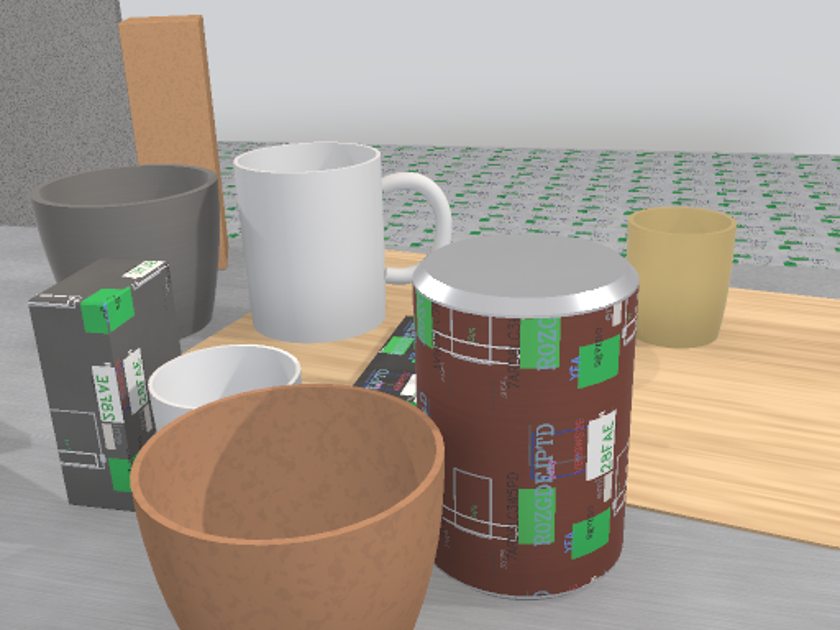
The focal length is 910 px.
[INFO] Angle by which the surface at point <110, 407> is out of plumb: 0°
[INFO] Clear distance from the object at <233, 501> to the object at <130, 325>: 0.06 m
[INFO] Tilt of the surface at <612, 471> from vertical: 0°
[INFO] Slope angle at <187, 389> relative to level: 86°
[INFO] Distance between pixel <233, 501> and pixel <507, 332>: 0.12 m
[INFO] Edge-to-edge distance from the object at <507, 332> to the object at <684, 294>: 0.15 m
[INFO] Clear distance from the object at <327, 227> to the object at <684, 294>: 0.10 m
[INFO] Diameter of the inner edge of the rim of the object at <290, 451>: 0.09 m
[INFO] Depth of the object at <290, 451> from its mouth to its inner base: 0.07 m
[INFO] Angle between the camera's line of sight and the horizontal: 22°
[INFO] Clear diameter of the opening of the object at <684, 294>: 0.05 m
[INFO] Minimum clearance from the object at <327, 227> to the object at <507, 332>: 0.17 m
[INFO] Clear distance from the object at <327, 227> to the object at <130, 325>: 0.12 m
